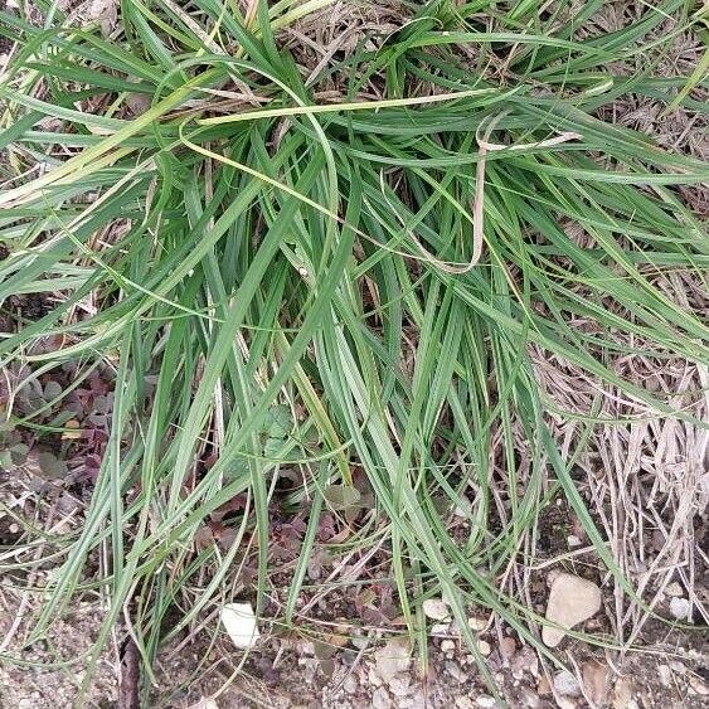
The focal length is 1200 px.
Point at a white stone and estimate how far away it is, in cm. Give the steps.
Position in the image: (569, 606)
Opposite edges: (544, 644), (584, 579)
Span in the image = √((584 − 544)² + (644 − 579)²) = 76 px
Actual span ≈ 4.3 cm
Distance = focal length × actual span ÷ span in the image = 1200 × 4.3 ÷ 76 = 67.9 cm
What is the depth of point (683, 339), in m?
0.617
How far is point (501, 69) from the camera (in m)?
0.623
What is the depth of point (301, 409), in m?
0.651
